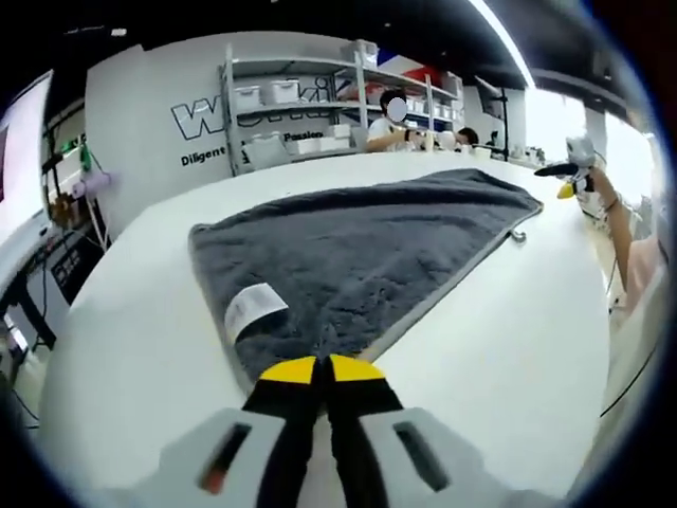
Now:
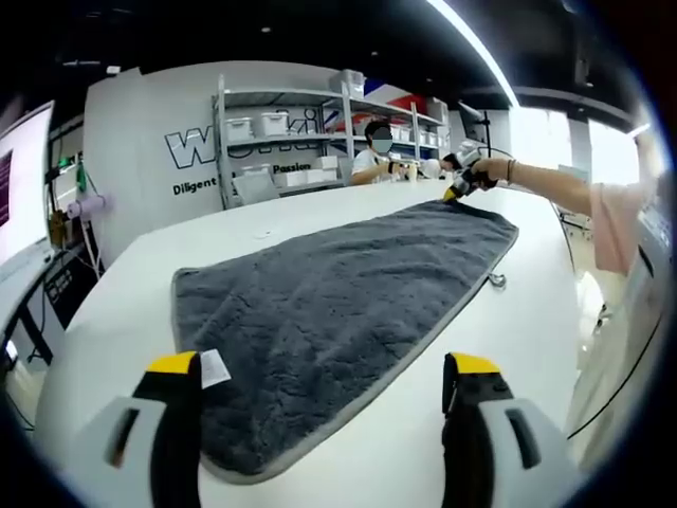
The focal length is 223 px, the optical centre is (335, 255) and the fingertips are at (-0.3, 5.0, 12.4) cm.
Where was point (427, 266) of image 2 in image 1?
[455, 216]
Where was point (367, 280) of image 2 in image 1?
[400, 225]
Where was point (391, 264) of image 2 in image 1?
[421, 213]
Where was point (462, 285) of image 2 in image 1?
[488, 233]
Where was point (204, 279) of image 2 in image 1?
[224, 230]
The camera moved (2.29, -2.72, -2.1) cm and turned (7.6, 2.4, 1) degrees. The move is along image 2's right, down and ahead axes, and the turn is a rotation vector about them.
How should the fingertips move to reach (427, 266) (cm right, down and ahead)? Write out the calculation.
Match in image 1: (455, 216)
Lens distortion: too large to triangulate
Depth ≈ 29.2 cm
Right of the camera ≈ 12.9 cm
Down from the camera ≈ 1.5 cm
Offset = (right, down, depth) - fingertips = (12.9, 1.5, 29.2) - (-0.3, 5.0, 12.4) = (13.2, -3.5, 16.8) cm
Between the fingers? no
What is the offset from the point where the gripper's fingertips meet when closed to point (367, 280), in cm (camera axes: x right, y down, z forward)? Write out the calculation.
Match in image 1: (400, 225)
Lens distortion: too large to triangulate
Depth ≈ 26.8 cm
Right of the camera = (x - centre x) × depth / focal length = (367 - 335) × 26.8 / 223 = 3.8 cm
Down from the camera = (y - centre y) × depth / focal length = (280 - 255) × 26.8 / 223 = 3.0 cm
Offset = (right, down, depth) - fingertips = (3.8, 3.0, 26.8) - (-0.3, 5.0, 12.4) = (4.1, -2.0, 14.4) cm
Between the fingers? no
